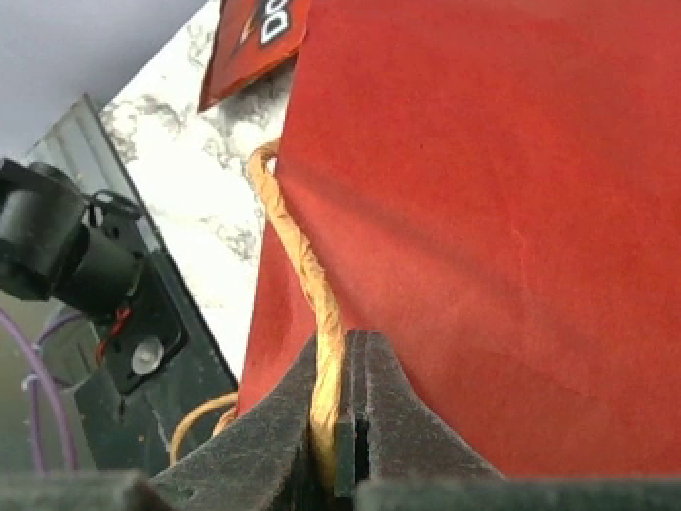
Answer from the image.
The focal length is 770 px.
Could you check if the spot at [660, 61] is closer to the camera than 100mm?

no

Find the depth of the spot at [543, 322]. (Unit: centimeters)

~16.6cm

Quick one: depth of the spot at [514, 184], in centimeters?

~18.6cm

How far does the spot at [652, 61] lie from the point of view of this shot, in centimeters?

~21.5cm

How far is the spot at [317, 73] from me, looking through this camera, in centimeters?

~20.0cm

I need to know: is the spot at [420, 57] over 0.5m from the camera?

no

